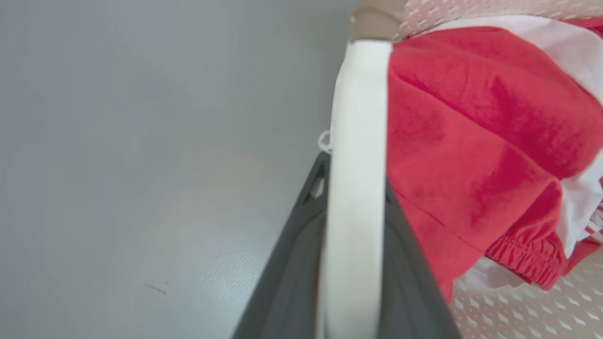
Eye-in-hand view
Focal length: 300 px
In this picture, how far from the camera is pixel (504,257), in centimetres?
15 centimetres.
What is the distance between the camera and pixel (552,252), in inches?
6 inches.
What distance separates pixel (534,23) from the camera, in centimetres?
14 centimetres.
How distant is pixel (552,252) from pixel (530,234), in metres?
0.03 metres.
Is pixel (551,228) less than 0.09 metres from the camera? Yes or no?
No.
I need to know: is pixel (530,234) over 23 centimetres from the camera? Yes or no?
No.
